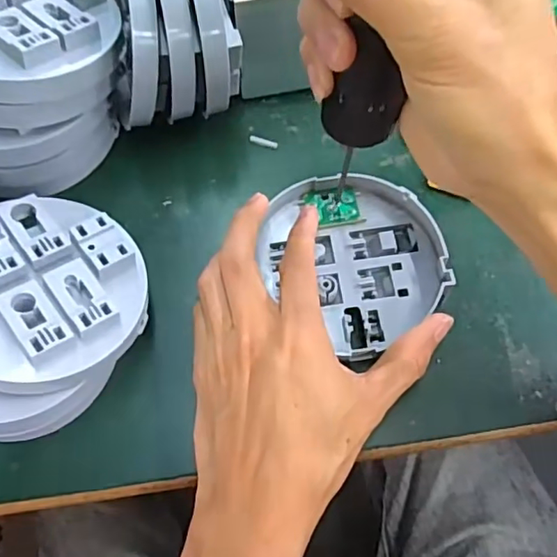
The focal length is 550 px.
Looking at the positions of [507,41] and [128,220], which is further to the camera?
[128,220]

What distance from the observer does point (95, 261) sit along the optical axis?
270 mm

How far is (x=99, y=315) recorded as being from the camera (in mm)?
257

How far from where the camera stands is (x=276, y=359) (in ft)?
0.819

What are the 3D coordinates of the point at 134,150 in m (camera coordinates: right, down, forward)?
(-0.092, -0.080, 0.351)

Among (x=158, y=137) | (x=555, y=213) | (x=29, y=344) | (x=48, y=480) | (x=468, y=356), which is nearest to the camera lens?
(x=555, y=213)

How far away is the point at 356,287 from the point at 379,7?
16.0 centimetres

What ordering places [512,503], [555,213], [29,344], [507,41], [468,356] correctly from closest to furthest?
[507,41] < [555,213] < [29,344] < [468,356] < [512,503]

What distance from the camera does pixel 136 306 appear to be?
0.271 m

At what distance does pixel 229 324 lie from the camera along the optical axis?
0.876 ft

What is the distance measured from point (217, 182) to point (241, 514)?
197 millimetres

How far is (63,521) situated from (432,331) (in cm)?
39.3

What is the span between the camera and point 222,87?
30.4 centimetres

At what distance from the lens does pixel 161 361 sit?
0.964 feet

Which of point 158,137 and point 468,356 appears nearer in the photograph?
point 468,356

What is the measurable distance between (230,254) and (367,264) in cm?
8.0

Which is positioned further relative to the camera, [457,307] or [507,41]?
[457,307]

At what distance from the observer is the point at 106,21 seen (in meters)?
0.300

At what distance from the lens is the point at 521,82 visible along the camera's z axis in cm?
17.8

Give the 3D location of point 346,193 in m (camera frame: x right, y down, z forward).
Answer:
(0.038, -0.047, 0.321)

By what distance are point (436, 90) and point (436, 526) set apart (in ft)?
1.320

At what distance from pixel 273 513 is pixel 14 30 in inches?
10.29

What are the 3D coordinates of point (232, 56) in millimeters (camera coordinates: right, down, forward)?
(-26, -118, 303)
